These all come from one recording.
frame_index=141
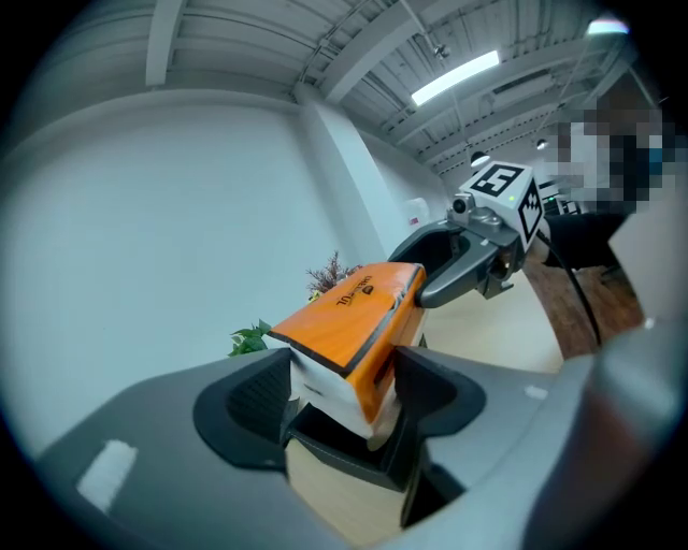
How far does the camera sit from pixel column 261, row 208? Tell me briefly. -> Looks like 900 millimeters.
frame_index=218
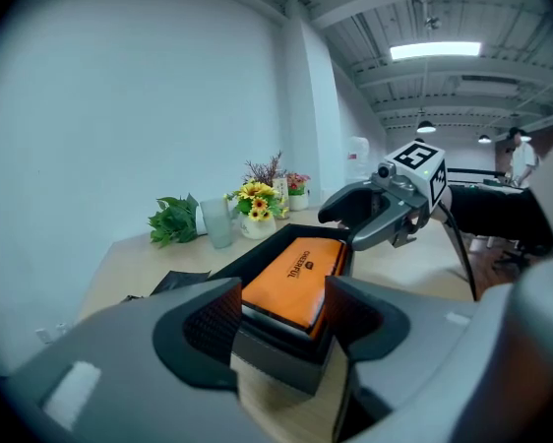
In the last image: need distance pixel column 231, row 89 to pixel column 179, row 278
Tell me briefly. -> I get 1080 millimeters.
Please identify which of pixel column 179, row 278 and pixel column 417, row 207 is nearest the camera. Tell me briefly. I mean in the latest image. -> Pixel column 417, row 207 is closest.
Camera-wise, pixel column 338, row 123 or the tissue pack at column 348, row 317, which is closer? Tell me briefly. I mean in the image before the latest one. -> It's the tissue pack at column 348, row 317.
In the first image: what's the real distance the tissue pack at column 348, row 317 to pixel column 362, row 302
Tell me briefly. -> Best guess: 14 millimeters.
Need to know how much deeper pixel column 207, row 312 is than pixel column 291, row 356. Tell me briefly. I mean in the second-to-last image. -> Something like 542 millimeters.
